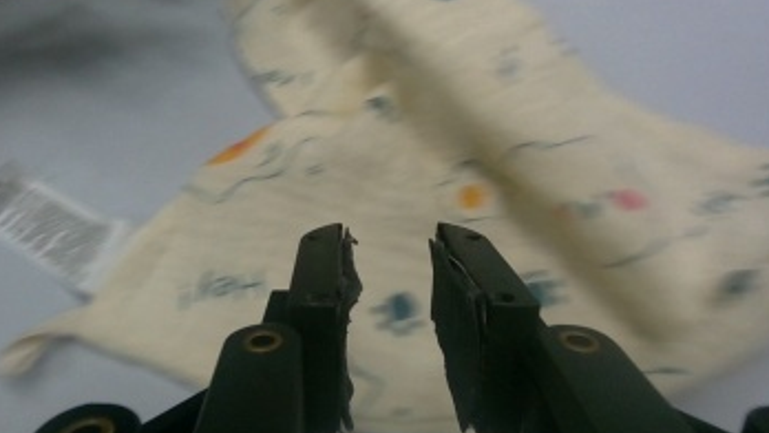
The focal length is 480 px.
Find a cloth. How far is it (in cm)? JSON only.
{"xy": [498, 160], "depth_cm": 18.8}
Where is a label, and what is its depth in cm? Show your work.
Position in the image: (47, 228)
Edge pixels: (25, 254), (65, 196)
Apparent size = √((65 - 25)² + (254 - 196)²) = 70 px
Real size ≈ 2.9 cm
Depth = focal length · real size / apparent size = 480 · 2.9 / 70 = 19.9 cm
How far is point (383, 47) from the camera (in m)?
0.23
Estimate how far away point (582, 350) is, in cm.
6.9
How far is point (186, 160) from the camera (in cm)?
21.1
